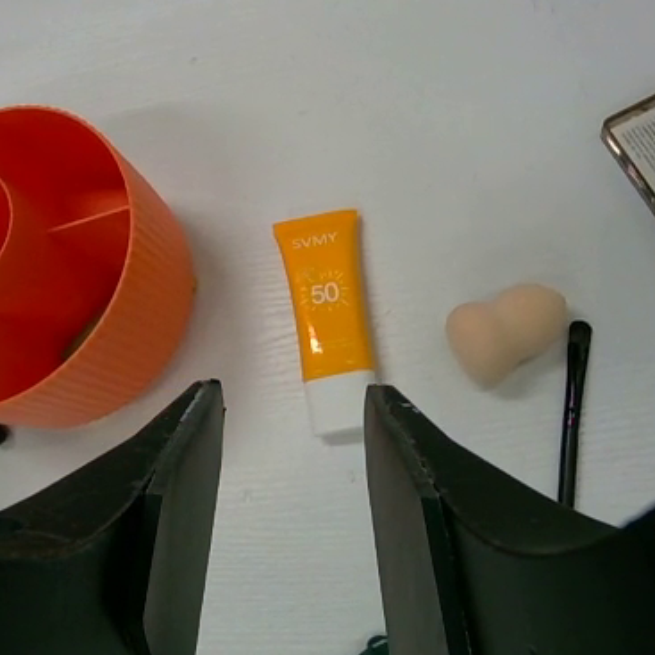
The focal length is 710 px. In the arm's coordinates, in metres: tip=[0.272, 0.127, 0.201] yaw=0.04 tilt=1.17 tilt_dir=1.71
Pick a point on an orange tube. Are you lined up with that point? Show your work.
Orange tube: pixel (318, 245)
Spot straight below the gripper: (398, 467)
Error right in the picture ~ -0.035 m
Error up in the picture ~ 0.111 m
Picture right, in the arm's axes = (cos(yaw), sin(yaw)) = (cos(0.04), sin(0.04)) = (0.999, 0.040)
Picture up, in the arm's axes = (-sin(yaw), cos(yaw)) = (-0.040, 0.999)
Move = error right * picture right + error up * picture up = -0.035 * (0.999, 0.040) + 0.111 * (-0.040, 0.999) = (-0.039, 0.109) m
Goal = tip + move = (0.272, 0.127) + (-0.039, 0.109) = (0.233, 0.236) m
Length of the move = sqrt((-0.039)**2 + 0.109**2) = 0.116 m
Lined up (within 0.02 m)? 0.116 >= 0.02, so no
